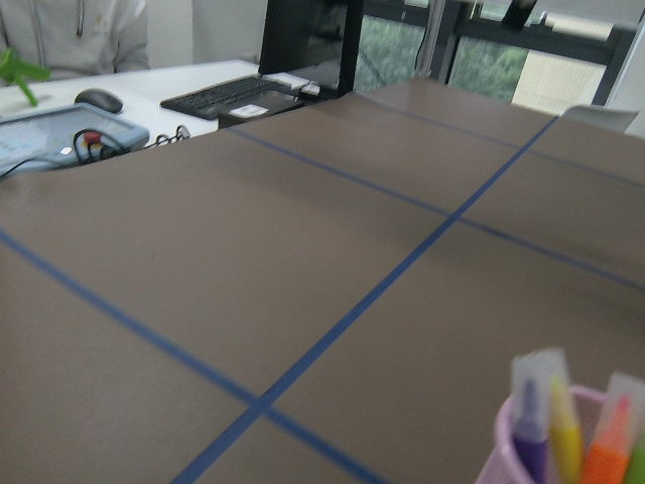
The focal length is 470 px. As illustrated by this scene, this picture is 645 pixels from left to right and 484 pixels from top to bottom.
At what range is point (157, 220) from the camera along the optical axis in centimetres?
45.8

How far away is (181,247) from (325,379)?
189 mm

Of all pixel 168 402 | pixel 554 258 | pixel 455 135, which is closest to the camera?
pixel 168 402

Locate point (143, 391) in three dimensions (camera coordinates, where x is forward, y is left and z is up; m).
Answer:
(0.298, 0.114, -0.094)

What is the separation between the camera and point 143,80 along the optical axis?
1.116 m

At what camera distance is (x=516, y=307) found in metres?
0.424

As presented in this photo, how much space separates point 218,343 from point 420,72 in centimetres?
99.2

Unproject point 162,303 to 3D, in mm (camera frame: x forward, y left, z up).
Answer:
(365, 125, -46)

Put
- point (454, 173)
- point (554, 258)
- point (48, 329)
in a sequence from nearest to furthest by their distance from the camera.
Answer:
point (48, 329) < point (554, 258) < point (454, 173)

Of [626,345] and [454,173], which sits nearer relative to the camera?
[626,345]

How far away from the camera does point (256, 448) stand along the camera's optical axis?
27.7 centimetres

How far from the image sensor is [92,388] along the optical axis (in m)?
0.294

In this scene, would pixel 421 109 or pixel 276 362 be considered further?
pixel 421 109

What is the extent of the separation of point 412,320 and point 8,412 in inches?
11.30

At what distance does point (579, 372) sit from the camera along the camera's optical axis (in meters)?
0.366

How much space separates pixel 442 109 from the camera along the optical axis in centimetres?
89.7

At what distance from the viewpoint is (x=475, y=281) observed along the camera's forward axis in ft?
1.469

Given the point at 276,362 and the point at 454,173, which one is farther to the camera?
the point at 454,173

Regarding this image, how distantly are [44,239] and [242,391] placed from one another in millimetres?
237

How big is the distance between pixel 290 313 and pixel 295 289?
3.0 cm

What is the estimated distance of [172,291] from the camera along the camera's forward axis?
0.377 metres

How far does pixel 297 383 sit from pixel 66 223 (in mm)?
272

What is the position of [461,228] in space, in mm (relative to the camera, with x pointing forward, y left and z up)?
(529, -157, 18)
